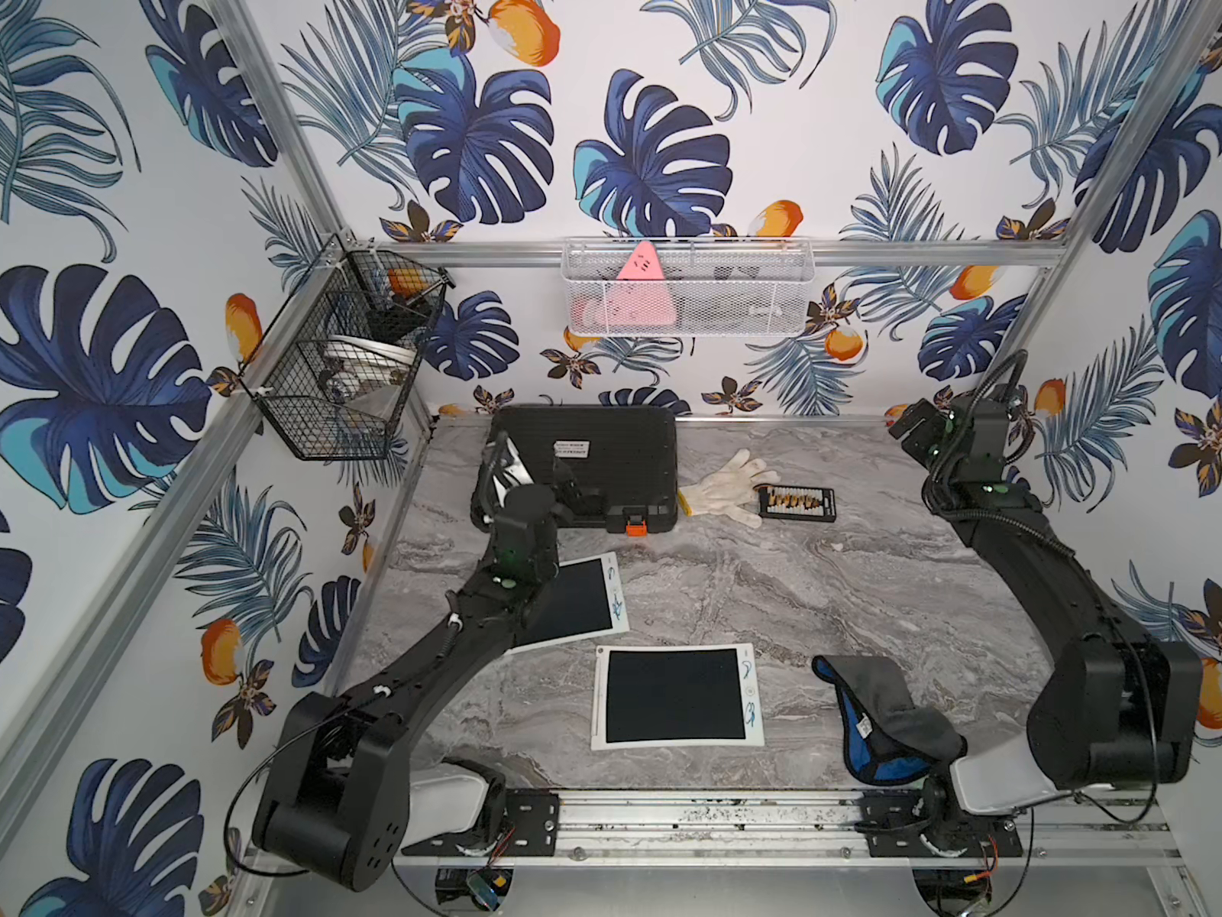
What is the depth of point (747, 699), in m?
0.867
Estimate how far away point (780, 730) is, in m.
0.843
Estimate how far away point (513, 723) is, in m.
0.851
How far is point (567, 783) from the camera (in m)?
0.797
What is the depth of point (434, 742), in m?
0.834
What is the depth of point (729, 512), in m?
1.081
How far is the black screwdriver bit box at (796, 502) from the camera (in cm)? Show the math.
Real span ≈ 15.2 cm
Opposite edges: (756, 500), (837, 505)
Apparent span = √((837 − 756)² + (505 − 500)²) = 81 px
Focal length ≈ 570 px
Depth = focal length × real span / apparent span = 570 × 15.2 / 81 = 107.0 cm
